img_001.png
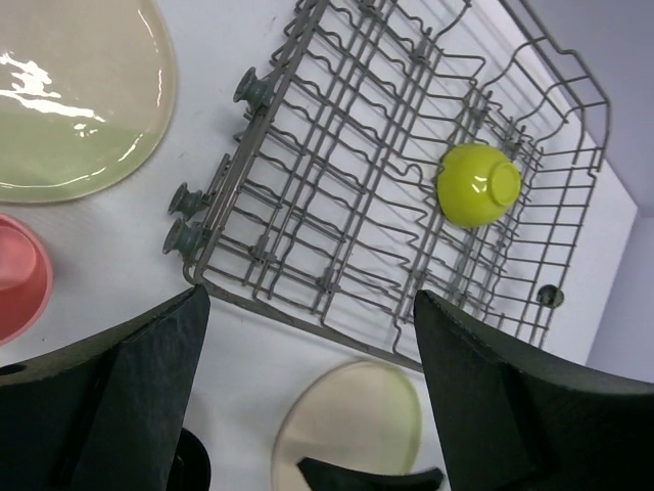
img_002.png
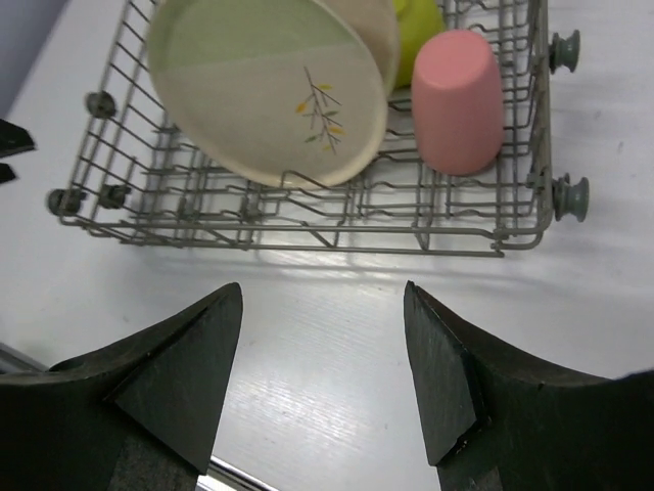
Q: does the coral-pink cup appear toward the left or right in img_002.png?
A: right
